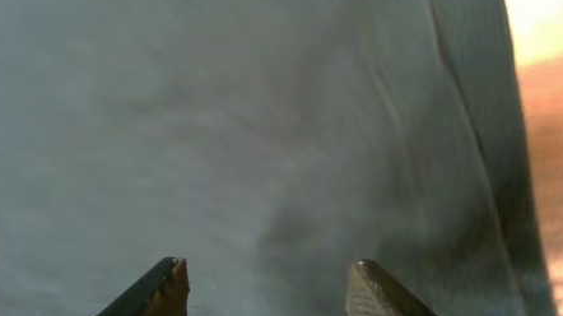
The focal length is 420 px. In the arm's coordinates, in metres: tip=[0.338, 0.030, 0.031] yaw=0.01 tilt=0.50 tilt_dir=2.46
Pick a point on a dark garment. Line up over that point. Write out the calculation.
Dark garment: at (195, 80)
Where the gripper would land: (317, 224)
Offset right in the picture ~ -0.047 m
Offset up in the picture ~ 0.046 m
Picture right, in the arm's axes = (cos(yaw), sin(yaw)) = (cos(0.01), sin(0.01)) = (1.000, 0.010)
Picture up, in the arm's axes = (-sin(yaw), cos(yaw)) = (-0.010, 1.000)
Move = offset right * picture right + offset up * picture up = -0.047 * (1.000, 0.010) + 0.046 * (-0.010, 1.000) = (-0.047, 0.046) m
Goal = tip + move = (0.338, 0.030) + (-0.047, 0.046) = (0.291, 0.076) m
Distance to move = sqrt((-0.047)**2 + 0.046**2) = 0.066 m
Lined up to begin with (within 0.02 m)? 0.066 >= 0.02, so no
